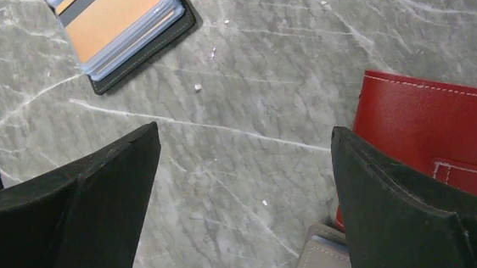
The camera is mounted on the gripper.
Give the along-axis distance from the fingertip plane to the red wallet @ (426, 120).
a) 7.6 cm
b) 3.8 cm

b

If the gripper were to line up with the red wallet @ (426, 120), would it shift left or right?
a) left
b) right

b

